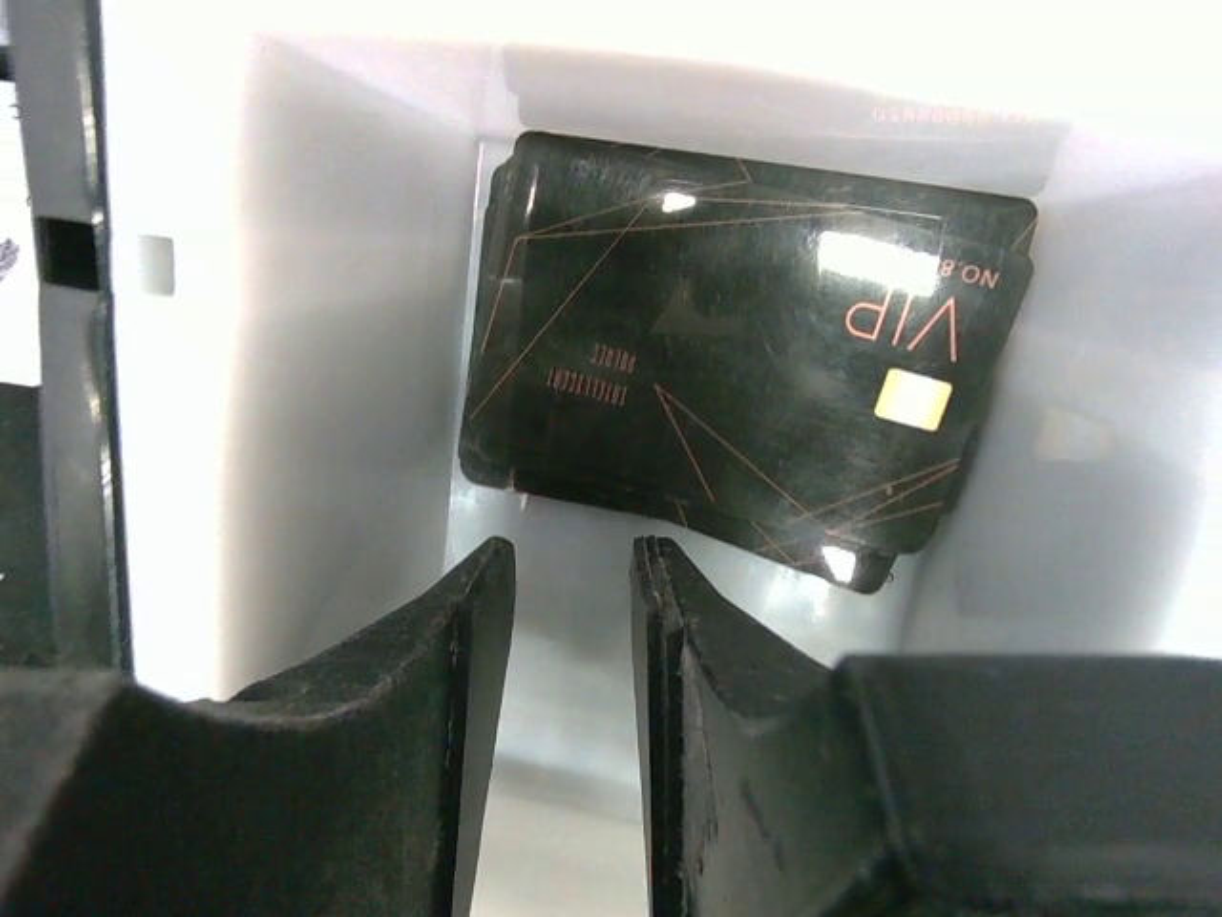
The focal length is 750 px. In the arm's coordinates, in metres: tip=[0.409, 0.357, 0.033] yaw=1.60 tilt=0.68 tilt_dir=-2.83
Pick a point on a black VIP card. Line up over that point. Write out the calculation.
Black VIP card: at (739, 354)
Spot straight below the gripper: (583, 533)
Error right in the picture ~ 0.031 m
Error up in the picture ~ 0.039 m
Picture right, in the arm's axes = (cos(yaw), sin(yaw)) = (cos(1.60), sin(1.60)) = (-0.029, 1.000)
Picture up, in the arm's axes = (-sin(yaw), cos(yaw)) = (-1.000, -0.029)
Move = error right * picture right + error up * picture up = 0.031 * (-0.029, 1.000) + 0.039 * (-1.000, -0.029) = (-0.040, 0.030) m
Target = tip + move = (0.409, 0.357) + (-0.040, 0.030) = (0.369, 0.387) m
Distance to move = sqrt((-0.040)**2 + 0.030**2) = 0.050 m
Already lined up (within 0.02 m)? 0.050 >= 0.02, so no
